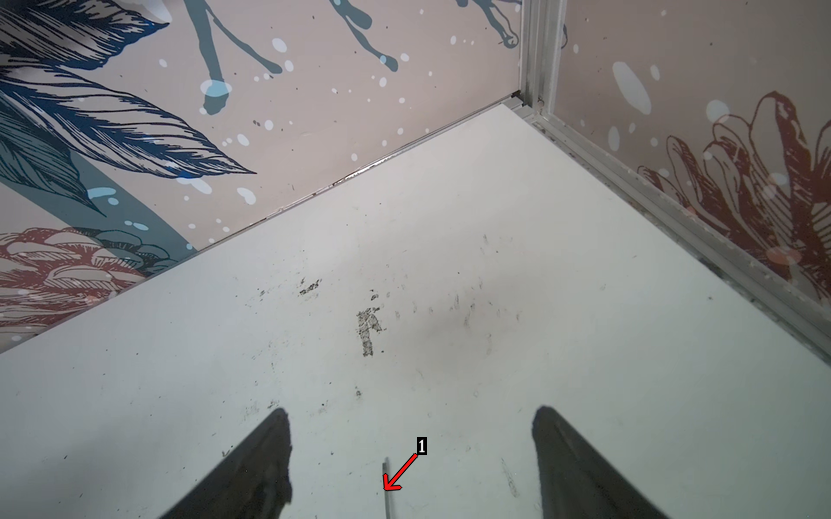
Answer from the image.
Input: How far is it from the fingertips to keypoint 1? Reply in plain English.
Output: Around 16.3 centimetres, I'd say.
